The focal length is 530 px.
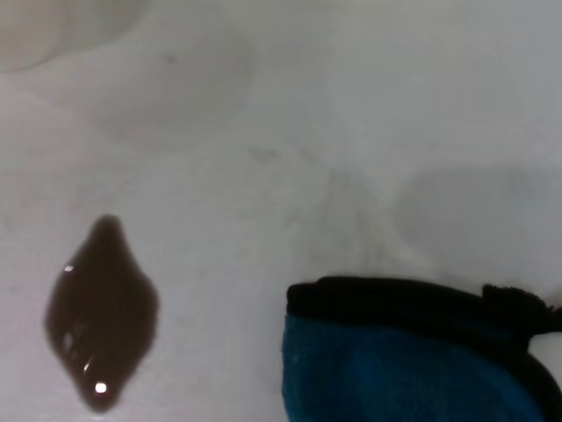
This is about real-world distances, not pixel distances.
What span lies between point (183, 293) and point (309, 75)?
0.323 feet

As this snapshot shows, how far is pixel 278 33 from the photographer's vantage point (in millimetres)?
211

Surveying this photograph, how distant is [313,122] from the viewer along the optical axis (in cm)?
20.9

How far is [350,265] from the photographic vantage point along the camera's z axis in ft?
0.674

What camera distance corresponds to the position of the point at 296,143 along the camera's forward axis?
0.208 meters

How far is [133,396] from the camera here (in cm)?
20.7

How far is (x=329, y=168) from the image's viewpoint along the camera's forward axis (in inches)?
8.17

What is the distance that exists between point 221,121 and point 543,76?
0.411 ft

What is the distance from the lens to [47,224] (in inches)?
8.33

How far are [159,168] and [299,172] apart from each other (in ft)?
0.180

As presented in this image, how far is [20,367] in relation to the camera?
0.212m

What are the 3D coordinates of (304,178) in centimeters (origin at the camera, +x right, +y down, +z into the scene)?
(0.7, -1.3, 20.7)

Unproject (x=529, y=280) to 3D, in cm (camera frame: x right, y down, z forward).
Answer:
(9.2, 2.6, 20.4)

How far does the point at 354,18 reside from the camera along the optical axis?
8.29 inches

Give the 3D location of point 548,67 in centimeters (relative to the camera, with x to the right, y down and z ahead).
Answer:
(10.1, -5.6, 20.7)

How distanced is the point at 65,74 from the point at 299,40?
94 mm

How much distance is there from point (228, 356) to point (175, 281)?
0.116ft

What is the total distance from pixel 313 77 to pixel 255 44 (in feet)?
0.087
